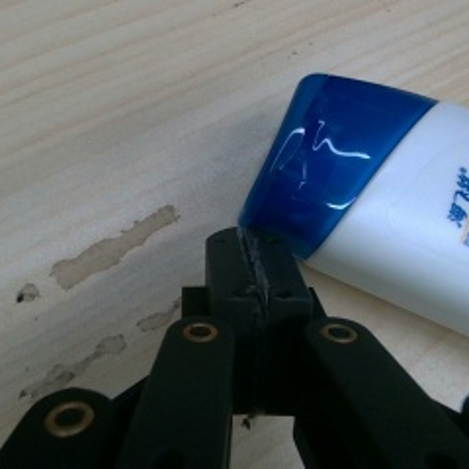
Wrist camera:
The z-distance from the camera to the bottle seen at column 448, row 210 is 98 millimeters.
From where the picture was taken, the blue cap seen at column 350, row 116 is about 105 millimeters away.
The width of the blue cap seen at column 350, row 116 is 25 millimeters.
